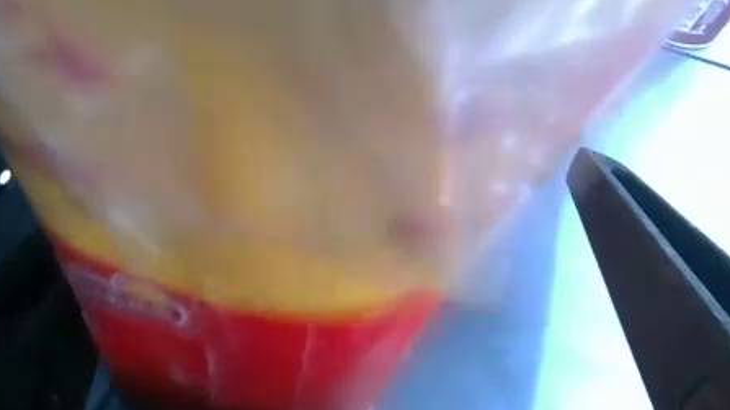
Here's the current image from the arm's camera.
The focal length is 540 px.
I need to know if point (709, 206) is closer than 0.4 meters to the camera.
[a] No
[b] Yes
b
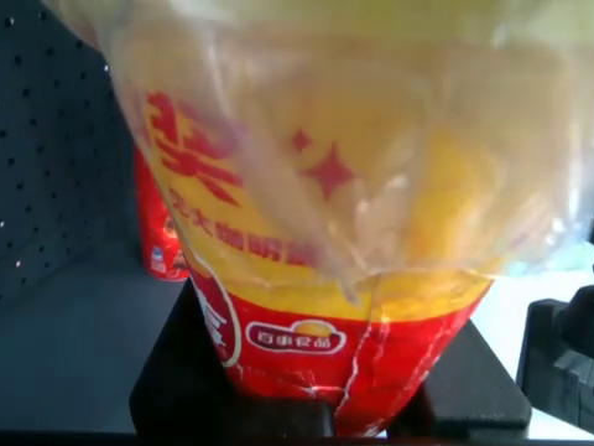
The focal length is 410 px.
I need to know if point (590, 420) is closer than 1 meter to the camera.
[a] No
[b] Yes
b
